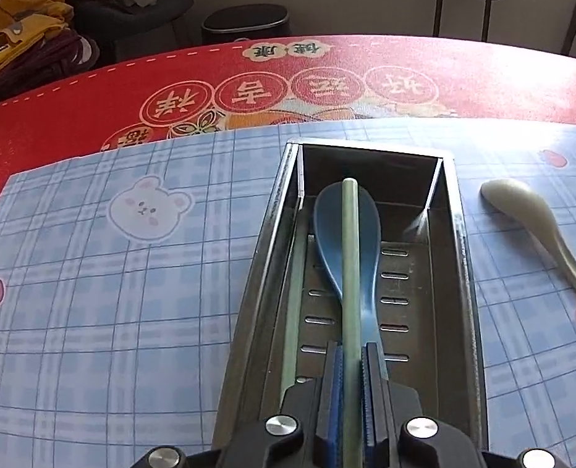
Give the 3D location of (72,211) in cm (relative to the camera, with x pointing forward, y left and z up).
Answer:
(25.4, 16.3, 1.9)

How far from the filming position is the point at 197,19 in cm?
99.3

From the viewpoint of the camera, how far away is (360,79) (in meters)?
0.35

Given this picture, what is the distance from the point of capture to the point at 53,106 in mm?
377

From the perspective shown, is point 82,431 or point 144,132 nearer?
point 82,431

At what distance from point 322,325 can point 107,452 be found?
0.416 ft

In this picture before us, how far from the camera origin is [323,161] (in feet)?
0.72

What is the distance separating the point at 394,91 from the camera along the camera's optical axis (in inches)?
13.03

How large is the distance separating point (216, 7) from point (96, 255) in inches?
40.02

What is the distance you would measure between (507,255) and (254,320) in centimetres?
15.7

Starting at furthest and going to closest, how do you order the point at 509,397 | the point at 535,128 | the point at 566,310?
the point at 535,128, the point at 566,310, the point at 509,397

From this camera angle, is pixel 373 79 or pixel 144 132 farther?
pixel 373 79

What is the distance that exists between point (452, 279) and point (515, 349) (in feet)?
0.19

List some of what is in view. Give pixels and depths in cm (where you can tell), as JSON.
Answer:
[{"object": "red tablecloth", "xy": [508, 68], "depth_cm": 37.9}, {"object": "pale green chopstick", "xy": [350, 265]}, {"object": "blue spoon", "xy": [328, 227], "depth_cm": 19.9}, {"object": "white spoon", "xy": [551, 233], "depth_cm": 19.5}, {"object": "steel utensil tray", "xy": [467, 275], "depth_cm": 14.9}]

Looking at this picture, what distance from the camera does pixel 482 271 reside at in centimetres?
19.6

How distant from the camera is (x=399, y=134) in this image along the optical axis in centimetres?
28.4

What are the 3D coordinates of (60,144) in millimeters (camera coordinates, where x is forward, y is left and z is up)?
(318, 226, 89)

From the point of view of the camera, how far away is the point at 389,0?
3.213 ft
